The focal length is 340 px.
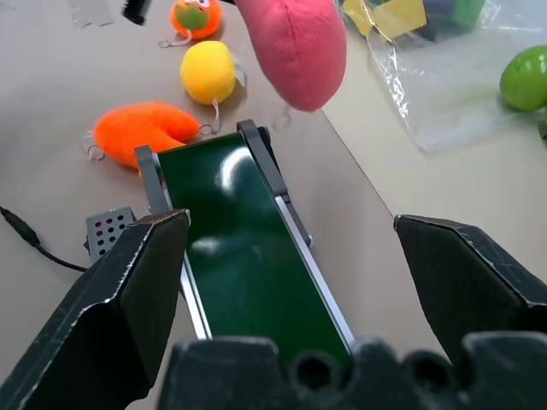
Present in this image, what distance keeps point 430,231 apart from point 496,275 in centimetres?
2.1

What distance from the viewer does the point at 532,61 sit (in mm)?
374

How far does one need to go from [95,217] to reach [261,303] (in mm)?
174

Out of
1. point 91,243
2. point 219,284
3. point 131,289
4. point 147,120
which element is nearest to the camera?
point 131,289

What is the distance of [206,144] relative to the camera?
12.27 inches

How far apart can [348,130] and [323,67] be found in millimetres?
236

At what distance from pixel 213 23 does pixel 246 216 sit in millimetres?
348

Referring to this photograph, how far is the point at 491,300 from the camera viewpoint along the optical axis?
0.063 meters

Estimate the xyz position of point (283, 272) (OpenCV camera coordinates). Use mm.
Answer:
(11, 50, 247)

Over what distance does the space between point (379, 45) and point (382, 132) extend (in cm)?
16.0

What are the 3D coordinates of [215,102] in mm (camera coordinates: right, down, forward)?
(-63, -122, 406)

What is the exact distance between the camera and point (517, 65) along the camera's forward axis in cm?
38.1

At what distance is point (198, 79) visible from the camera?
39.5cm

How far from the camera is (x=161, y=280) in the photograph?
76 mm

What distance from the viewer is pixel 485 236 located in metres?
0.072

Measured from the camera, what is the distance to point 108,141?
1.120 feet

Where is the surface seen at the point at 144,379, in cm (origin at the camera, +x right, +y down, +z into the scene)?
(-2.4, 3.4, 6.5)

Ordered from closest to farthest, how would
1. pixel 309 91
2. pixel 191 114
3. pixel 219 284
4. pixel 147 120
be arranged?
pixel 309 91, pixel 219 284, pixel 147 120, pixel 191 114

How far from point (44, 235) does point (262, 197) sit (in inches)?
8.34

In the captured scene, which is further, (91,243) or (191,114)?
(191,114)

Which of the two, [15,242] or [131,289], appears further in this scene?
[15,242]

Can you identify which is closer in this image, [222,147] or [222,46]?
[222,147]

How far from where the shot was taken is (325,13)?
17.2cm
